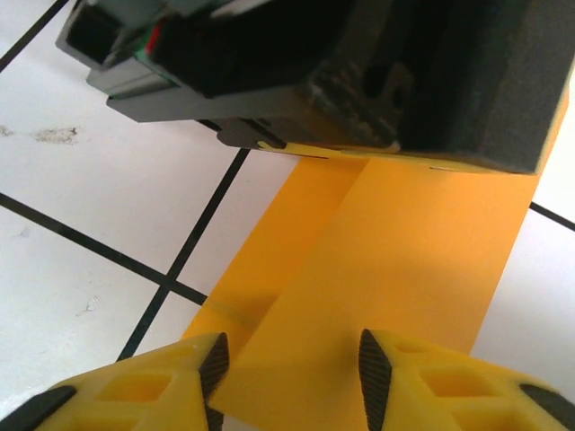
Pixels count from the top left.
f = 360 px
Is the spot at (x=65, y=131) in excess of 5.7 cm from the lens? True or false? true
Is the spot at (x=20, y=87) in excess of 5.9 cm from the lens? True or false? true
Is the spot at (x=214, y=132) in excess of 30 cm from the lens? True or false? false
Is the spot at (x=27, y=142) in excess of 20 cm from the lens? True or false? false
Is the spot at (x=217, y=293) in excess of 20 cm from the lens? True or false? false
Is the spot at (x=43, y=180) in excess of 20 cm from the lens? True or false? false
